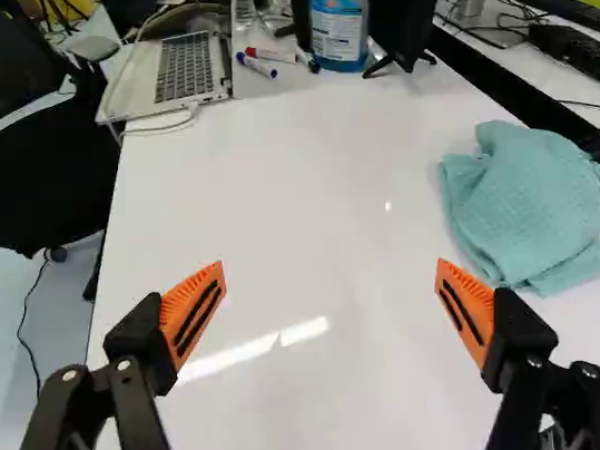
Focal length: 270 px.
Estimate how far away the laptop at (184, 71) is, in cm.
50.9
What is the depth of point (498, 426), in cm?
8.4
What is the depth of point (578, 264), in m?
0.26
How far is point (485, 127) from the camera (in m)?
0.34
